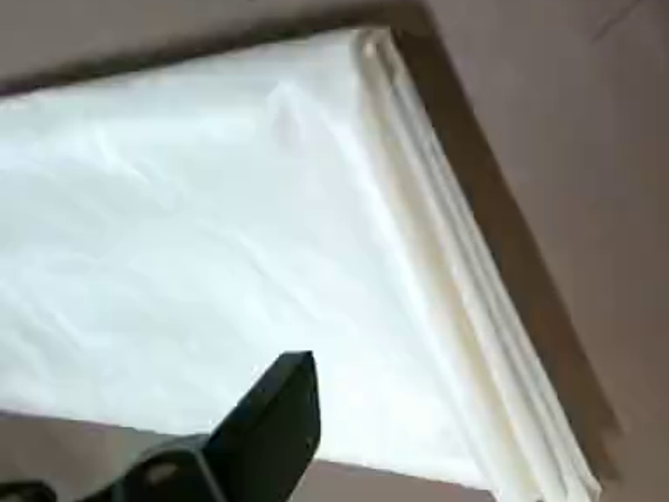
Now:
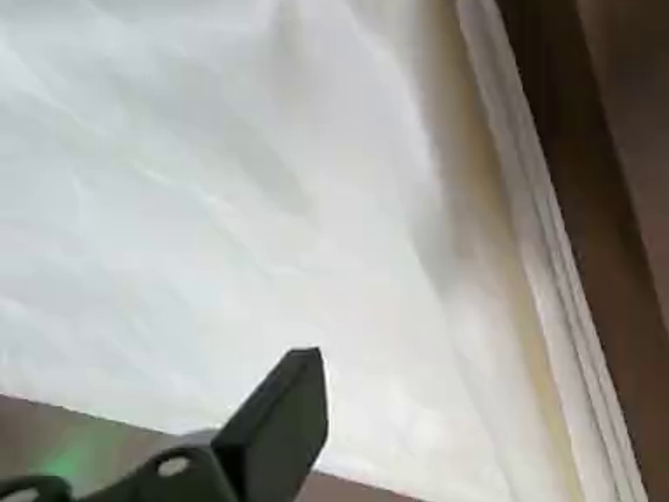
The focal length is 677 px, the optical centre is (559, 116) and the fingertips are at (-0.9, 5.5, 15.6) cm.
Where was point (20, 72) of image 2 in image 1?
[109, 155]
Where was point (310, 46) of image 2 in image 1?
[302, 129]
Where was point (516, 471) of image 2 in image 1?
[478, 444]
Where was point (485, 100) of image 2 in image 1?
[410, 159]
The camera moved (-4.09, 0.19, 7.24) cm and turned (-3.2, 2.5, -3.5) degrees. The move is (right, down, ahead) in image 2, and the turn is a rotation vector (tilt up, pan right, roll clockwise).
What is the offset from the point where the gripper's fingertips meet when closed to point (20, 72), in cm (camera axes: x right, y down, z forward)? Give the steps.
Same point in image 1: (109, 155)
Lens distortion: small
Corrected for the turn = (109, 155) rotated by (3.2, -2.5, 3.5) degrees = (65, 88)
Disparity in x = 65 - 20 = 45 px
Pixels from centre = 65 - 559 = -494 px
Depth = (focal length × move right - pixels from centre × move ahead) / disparity = (677 × (-4.09) - (-494) × 7.24) / 45 = (-2768.93 - (-3576.56)) / 45 = 807.63 / 45 = 17.9 cm
Right of the camera ≈ -14.4 cm
Down from the camera ≈ -1.2 cm
From the fingertips = (right, down, depth) - fingertips = (-14.4, -1.2, 17.9) - (-0.9, 5.5, 15.6) = (-13.5, -6.7, 2.3) cm
If I closed now, would that point be between the fingertips? no
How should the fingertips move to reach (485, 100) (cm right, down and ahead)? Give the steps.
Same point in image 1: (410, 159)
Lens distortion: small
Corrected for the turn = (410, 159) rotated by (3.2, -2.5, 3.5) degrees = (378, 111)
Disparity in x = 378 - 485 = -107 px
Pixels from centre = 378 - 559 = -181 px
Depth = (focal length × move right - pixels from centre × move ahead) / disparity = (677 × (-4.09) - (-181) × 7.24) / (-107) = (-2768.93 - (-1310.44)) / (-107) = -1458.49 / (-107) = 13.6 cm
Right of the camera = (x - centre x) × depth / focal length = (485 - 559) × 13.6 / 677 = -1.5 cm
Down from the camera = (y - centre y) × depth / focal length = (100 - 116) × 13.6 / 677 = -0.3 cm
From the fingertips = (right, down, depth) - fingertips = (-1.5, -0.3, 13.6) - (-0.9, 5.5, 15.6) = (-0.6, -5.8, -2.0) cm
If I closed now, would that point be between the fingertips? no
